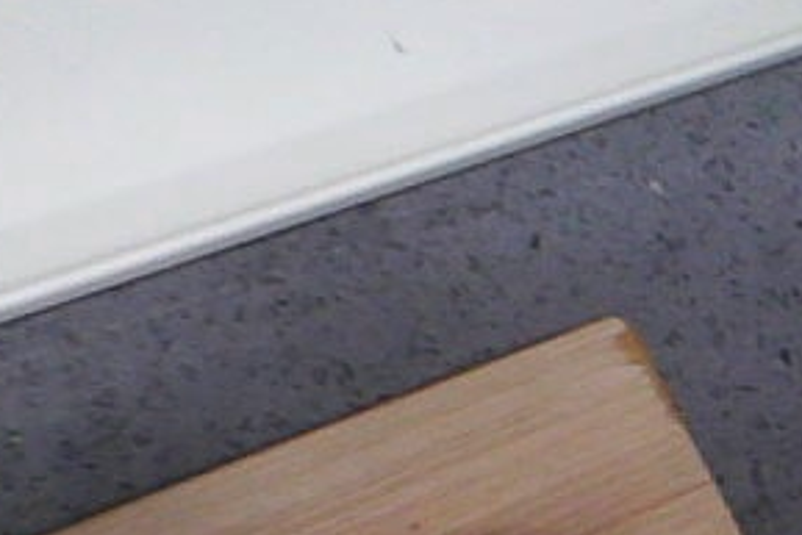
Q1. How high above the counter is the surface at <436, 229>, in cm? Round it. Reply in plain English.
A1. It's 0 centimeters up.

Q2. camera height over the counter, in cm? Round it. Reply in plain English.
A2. The camera is at 23 centimeters.

